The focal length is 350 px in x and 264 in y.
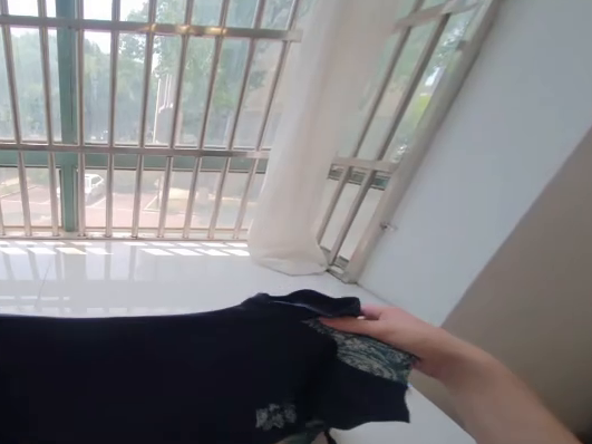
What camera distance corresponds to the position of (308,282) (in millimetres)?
1211

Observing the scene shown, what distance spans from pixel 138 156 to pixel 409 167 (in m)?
0.741

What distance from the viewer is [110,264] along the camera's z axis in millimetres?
1208

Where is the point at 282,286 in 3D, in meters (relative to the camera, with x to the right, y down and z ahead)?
(-0.034, 0.279, 1.231)

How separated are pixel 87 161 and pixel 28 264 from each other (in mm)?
589

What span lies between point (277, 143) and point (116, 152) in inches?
20.35

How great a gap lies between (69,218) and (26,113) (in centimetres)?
47.7

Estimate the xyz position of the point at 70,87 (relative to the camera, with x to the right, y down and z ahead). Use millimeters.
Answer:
(-640, -561, 954)

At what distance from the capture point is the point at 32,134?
97.5 cm

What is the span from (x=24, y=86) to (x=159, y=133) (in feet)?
1.485

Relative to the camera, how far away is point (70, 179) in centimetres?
105.7

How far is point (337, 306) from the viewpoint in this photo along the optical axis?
427 mm

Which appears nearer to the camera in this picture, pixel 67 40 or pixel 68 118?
pixel 67 40

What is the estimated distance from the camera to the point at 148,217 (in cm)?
121.6

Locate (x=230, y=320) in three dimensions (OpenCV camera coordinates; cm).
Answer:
(-6.2, 14.2, 38.2)

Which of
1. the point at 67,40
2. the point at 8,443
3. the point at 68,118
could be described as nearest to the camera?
the point at 8,443

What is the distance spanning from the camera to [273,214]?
3.946ft

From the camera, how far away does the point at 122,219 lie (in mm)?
1174

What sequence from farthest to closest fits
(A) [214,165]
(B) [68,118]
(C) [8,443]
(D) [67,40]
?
(A) [214,165], (B) [68,118], (D) [67,40], (C) [8,443]

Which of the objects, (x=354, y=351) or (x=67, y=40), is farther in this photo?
(x=67, y=40)

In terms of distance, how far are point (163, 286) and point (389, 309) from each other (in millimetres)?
1033

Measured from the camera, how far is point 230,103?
1.182 m
